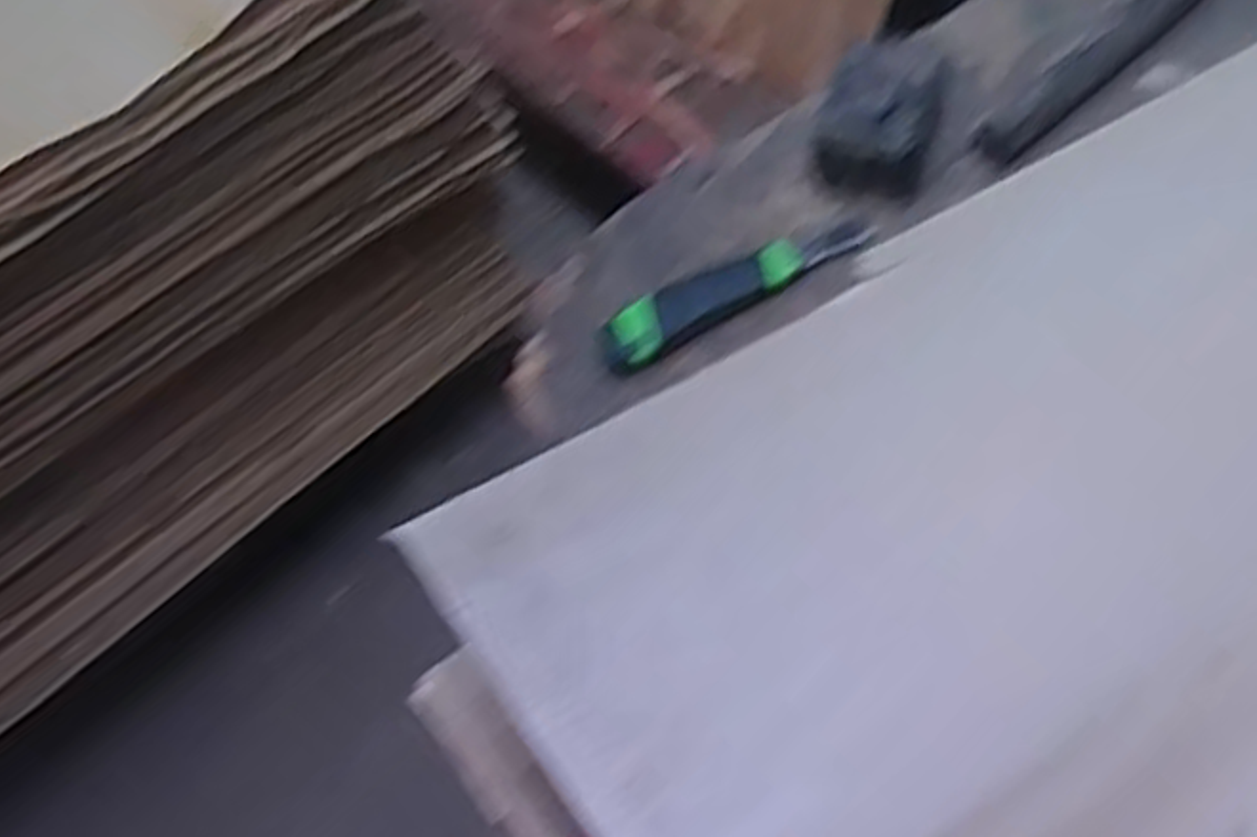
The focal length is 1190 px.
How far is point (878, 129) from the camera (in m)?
0.83
